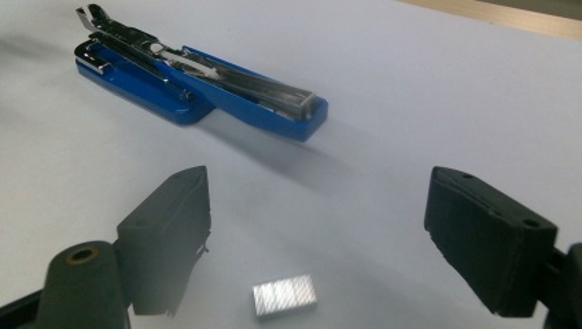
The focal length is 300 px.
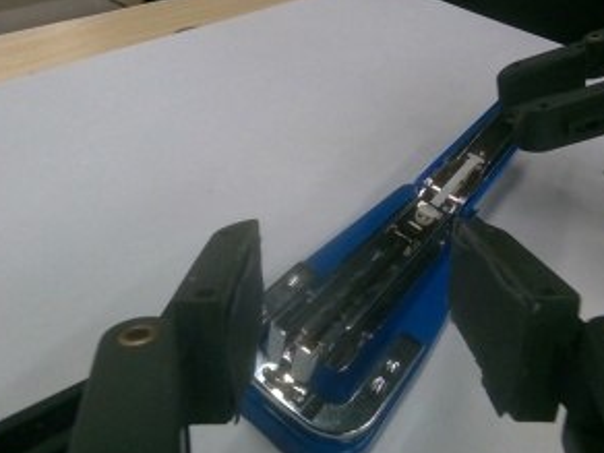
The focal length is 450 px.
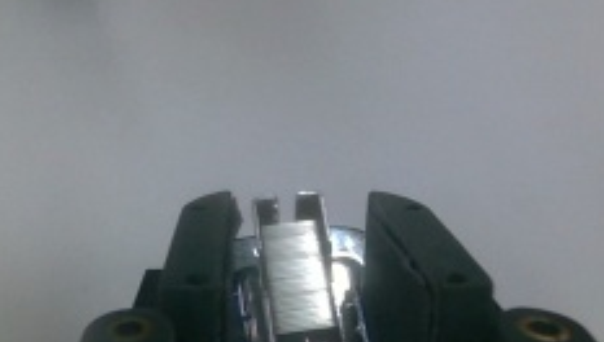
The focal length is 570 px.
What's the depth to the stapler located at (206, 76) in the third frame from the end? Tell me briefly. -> 173 millimetres, roughly.
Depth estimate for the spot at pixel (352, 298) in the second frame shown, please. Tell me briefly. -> The camera is 136 millimetres from the spot at pixel (352, 298) in the second frame shown.
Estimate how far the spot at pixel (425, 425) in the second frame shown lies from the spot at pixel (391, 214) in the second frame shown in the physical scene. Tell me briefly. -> Around 76 millimetres.
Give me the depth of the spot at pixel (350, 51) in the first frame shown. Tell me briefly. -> Roughly 245 millimetres from the viewpoint.
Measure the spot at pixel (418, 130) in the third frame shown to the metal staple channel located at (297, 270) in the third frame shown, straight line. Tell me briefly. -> Somewhere around 99 millimetres.
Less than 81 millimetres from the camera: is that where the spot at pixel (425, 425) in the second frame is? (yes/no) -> No
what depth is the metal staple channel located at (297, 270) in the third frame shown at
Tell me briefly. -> 93 millimetres or so.
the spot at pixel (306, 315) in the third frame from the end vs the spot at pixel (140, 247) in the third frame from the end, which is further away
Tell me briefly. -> Farther: the spot at pixel (306, 315) in the third frame from the end
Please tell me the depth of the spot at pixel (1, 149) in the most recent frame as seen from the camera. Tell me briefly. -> Estimated at 175 millimetres.
